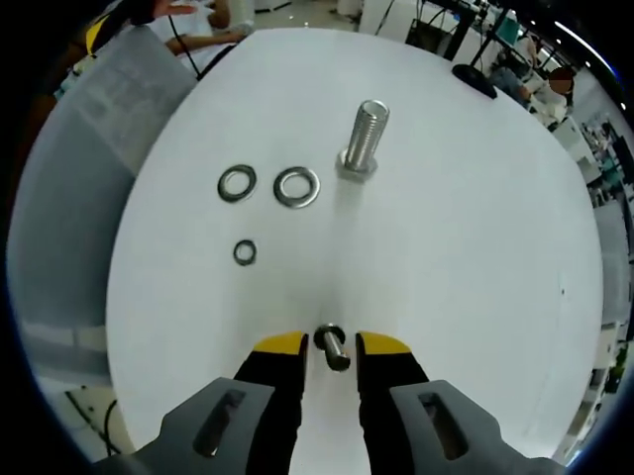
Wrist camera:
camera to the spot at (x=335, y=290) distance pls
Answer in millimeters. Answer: 140 millimeters.
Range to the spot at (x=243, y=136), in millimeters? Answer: 170 millimeters.
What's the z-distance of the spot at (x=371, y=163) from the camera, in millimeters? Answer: 153 millimeters.
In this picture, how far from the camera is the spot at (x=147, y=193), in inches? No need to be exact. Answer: 6 inches.
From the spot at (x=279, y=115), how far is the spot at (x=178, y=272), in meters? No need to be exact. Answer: 0.17 meters.
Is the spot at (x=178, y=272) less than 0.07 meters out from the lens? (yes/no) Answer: No.
